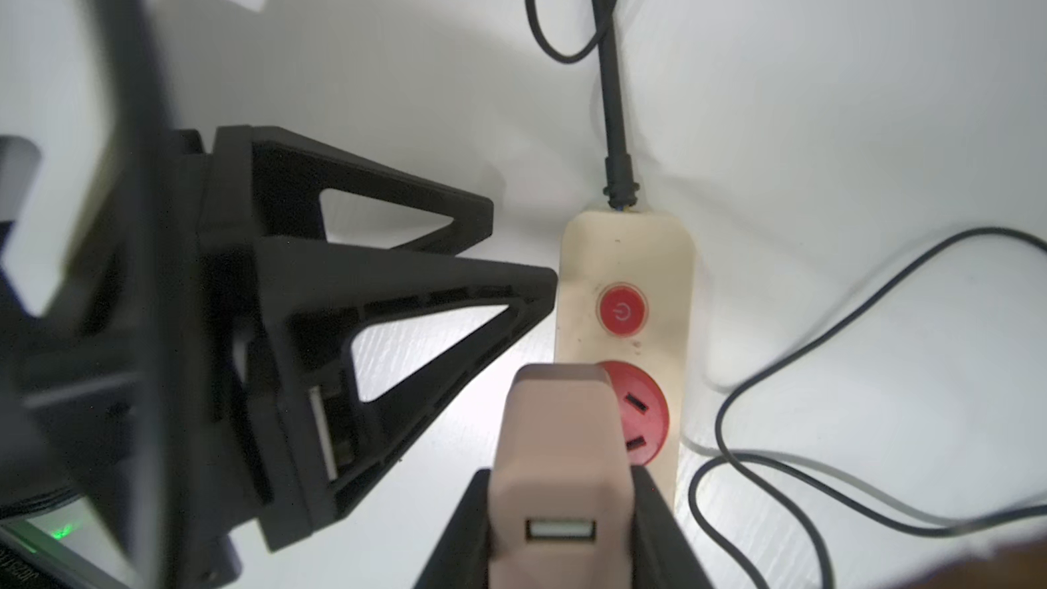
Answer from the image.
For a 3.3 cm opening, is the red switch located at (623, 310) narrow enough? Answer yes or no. yes
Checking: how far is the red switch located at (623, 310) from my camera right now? 16 cm
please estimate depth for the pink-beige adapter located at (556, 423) 8 cm
